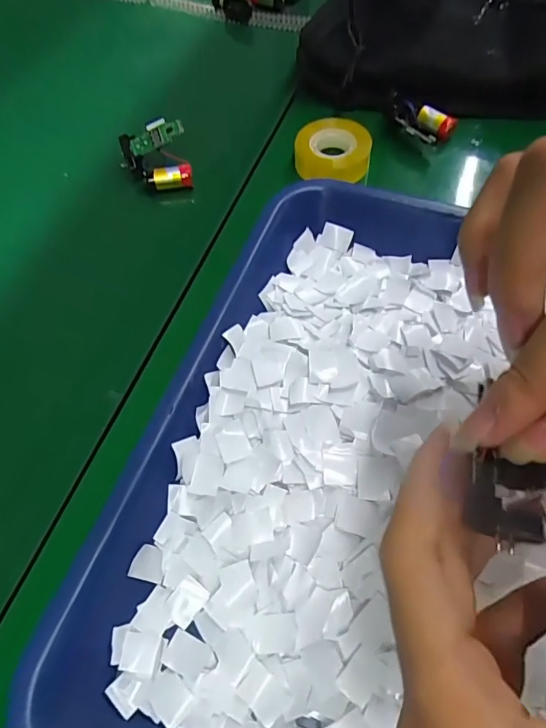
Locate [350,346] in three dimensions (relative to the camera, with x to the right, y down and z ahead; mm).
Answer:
(42, -10, 245)

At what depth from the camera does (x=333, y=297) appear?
0.905ft

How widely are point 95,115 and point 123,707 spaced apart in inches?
21.69

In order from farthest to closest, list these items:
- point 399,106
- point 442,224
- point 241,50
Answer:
1. point 241,50
2. point 399,106
3. point 442,224

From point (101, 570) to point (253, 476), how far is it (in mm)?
79

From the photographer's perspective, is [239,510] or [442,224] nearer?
[239,510]

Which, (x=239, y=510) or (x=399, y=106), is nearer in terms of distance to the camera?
(x=239, y=510)

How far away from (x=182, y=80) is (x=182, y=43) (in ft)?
0.109

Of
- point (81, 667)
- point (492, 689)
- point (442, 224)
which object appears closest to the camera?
point (492, 689)

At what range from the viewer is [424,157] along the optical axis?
0.363 m

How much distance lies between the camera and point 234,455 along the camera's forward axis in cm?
22.6

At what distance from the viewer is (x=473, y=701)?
9.6 cm

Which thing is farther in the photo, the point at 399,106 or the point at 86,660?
the point at 399,106

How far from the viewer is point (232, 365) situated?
25.0 cm

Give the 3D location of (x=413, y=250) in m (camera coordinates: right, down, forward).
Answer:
(0.093, -0.075, 0.298)

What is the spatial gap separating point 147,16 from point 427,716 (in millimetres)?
601

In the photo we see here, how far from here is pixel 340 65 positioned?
0.374 m

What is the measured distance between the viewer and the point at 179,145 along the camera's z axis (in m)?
0.534

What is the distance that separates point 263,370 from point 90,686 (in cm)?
16.0

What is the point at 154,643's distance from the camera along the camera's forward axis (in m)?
0.205

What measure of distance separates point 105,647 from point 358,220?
0.275 m

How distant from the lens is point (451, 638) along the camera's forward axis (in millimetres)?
107

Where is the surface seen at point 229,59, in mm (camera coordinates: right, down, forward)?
(-48, -331, 492)
